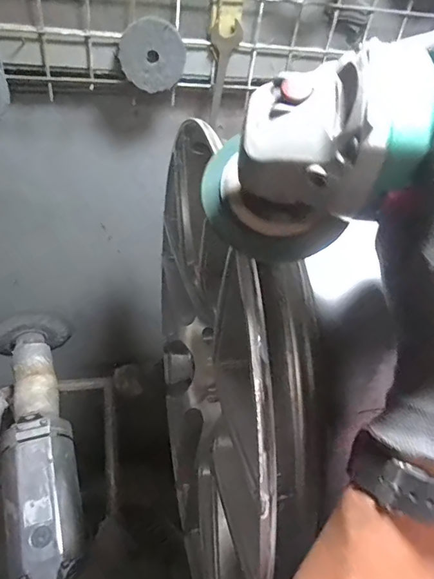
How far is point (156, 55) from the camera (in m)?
0.547
